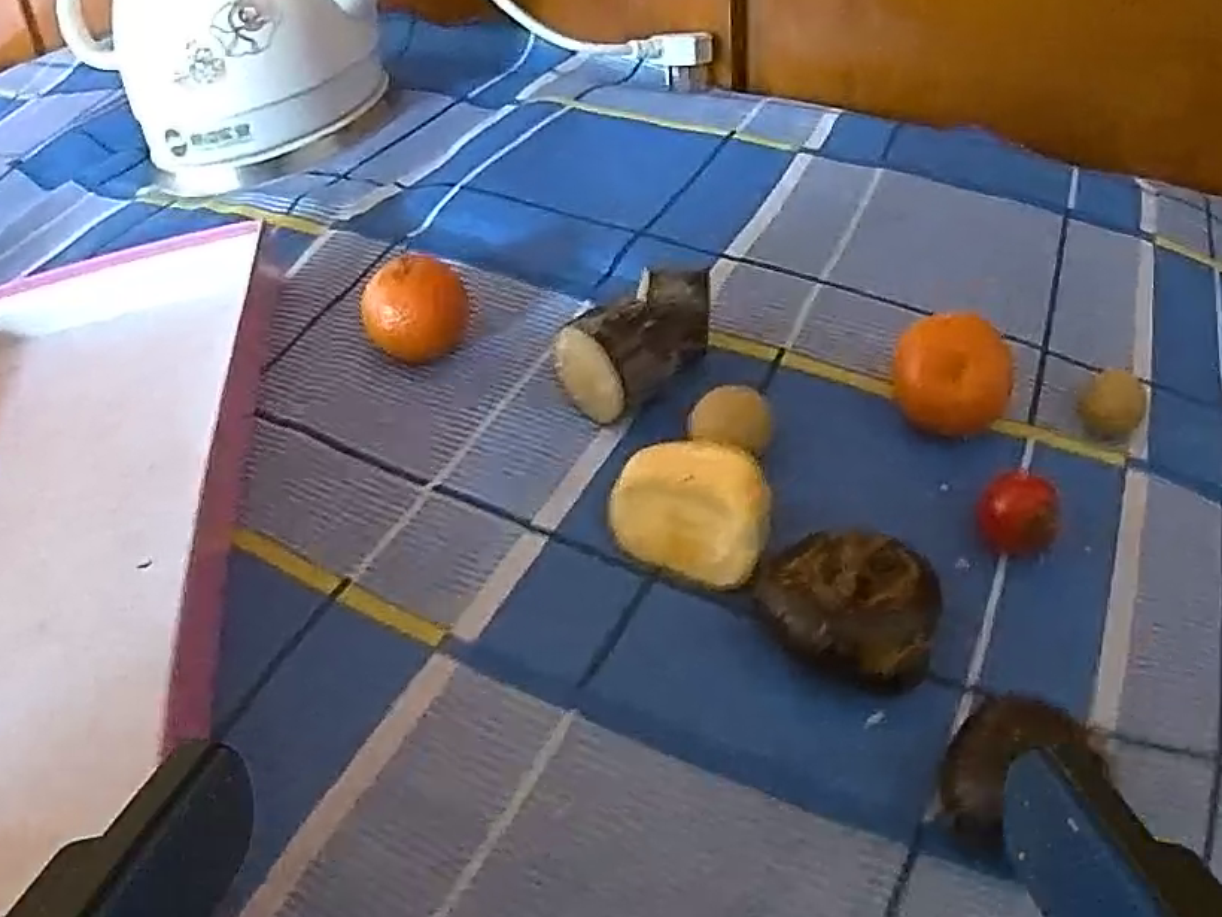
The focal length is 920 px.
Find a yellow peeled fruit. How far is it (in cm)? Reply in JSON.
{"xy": [690, 501], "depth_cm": 25.4}
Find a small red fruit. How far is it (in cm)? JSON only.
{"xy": [1021, 501], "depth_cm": 25.3}
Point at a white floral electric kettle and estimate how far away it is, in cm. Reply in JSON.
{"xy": [243, 45], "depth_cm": 39.9}
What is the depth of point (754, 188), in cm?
41.3
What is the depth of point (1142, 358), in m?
0.322
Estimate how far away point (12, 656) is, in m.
0.240
